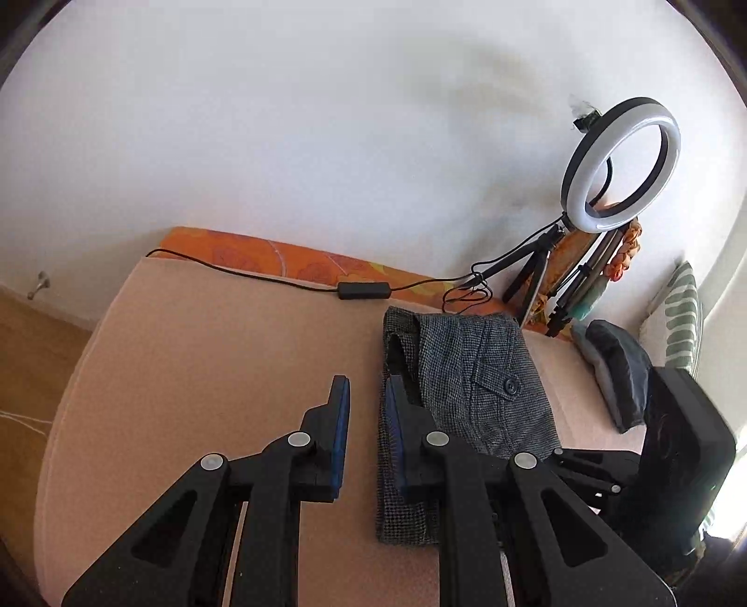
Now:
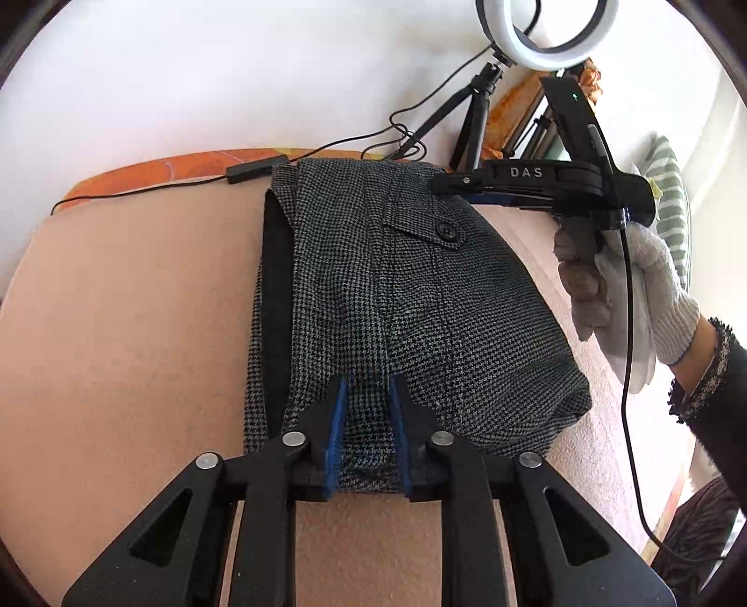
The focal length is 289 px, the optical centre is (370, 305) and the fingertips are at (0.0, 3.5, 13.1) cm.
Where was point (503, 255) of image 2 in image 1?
[541, 407]
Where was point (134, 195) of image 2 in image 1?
[248, 278]
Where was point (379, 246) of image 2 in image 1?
[468, 400]
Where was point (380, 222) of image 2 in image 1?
[470, 380]
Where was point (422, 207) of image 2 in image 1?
[499, 365]
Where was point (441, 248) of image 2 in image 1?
[504, 400]
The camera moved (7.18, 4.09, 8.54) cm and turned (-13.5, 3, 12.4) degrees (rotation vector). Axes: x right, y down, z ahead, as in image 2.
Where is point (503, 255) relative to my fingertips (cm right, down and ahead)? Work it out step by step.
Match in image 1: (541, 407)
Lens distortion: too large to triangulate
Estimated depth ≈ 17.3 cm
Right of the camera ≈ 8.7 cm
Down from the camera ≈ -3.3 cm
Offset = (right, down, depth) - fingertips = (8.7, -3.3, 17.3) - (0.0, 3.5, 13.1) = (8.7, -6.8, 4.2) cm
Would the fingertips close on that exact spot? no
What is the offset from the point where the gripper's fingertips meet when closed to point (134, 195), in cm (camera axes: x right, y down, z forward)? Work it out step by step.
Match in image 1: (248, 278)
Lens distortion: too large to triangulate
Estimated depth ≈ 18.9 cm
Right of the camera ≈ -22.4 cm
Down from the camera ≈ -10.5 cm
Offset = (right, down, depth) - fingertips = (-22.4, -10.5, 18.9) - (0.0, 3.5, 13.1) = (-22.4, -14.0, 5.8) cm
Would the fingertips close on that exact spot? no
